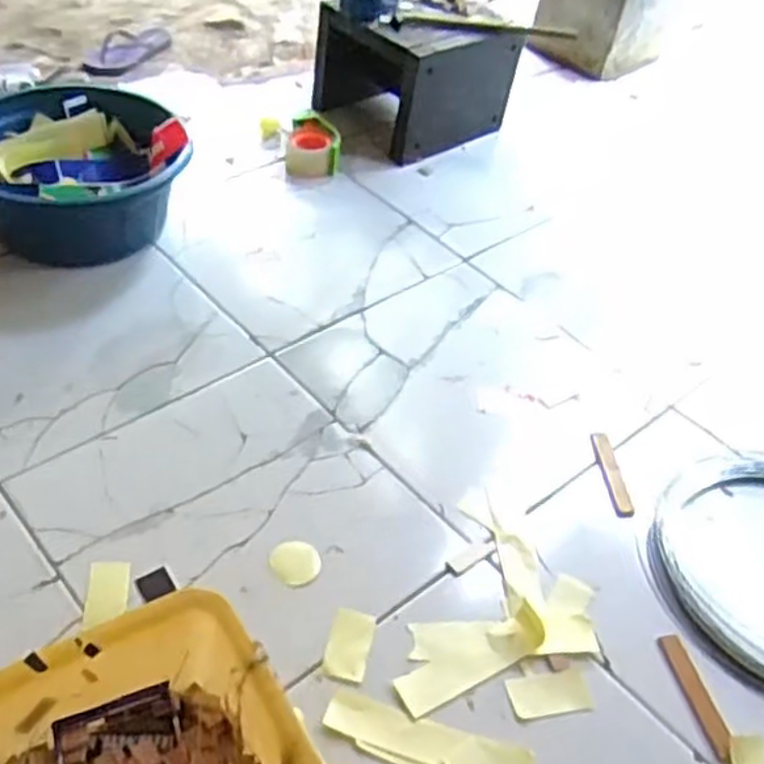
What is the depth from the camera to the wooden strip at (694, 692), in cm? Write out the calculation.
Edge pixels: (662, 636), (730, 763)
Real size across the line of sight ≈ 15.5 cm
Size in the image = √((730 − 662)² + (763 − 636)²) = 144 px
Focal length ≈ 830 px
Distance from the camera = focal length × real size ÷ size in the image = 830 × 15.5 ÷ 144 = 89.3 cm
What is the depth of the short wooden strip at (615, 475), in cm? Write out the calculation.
Edge pixels: (596, 432), (628, 517)
Real size across the line of sight ≈ 11.8 cm
Size in the image = √((628 − 596)² + (517 − 432)²) = 91 px
Distance from the camera = focal length × real size ÷ size in the image = 830 × 11.8 ÷ 91 = 107.6 cm
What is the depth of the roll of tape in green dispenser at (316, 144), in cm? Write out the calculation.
Edge pixels: (312, 110), (312, 178)
Real size across the line of sight ≈ 12.0 cm
Size in the image = 178 − 110 = 68 px
Distance from the camera = focal length × real size ÷ size in the image = 830 × 12.0 ÷ 68 = 146.5 cm
